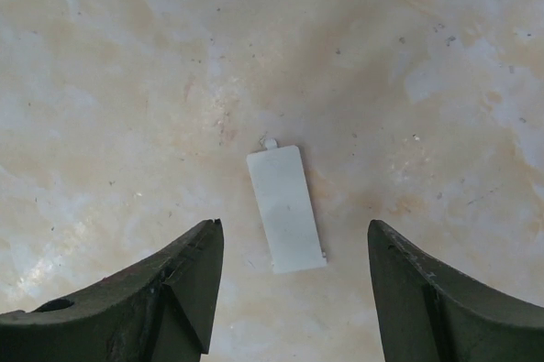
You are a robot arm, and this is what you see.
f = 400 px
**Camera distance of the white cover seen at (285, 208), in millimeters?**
Around 185 millimeters.

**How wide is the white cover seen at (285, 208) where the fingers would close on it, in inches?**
roughly 1 inch

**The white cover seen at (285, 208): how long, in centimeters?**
7 centimeters.

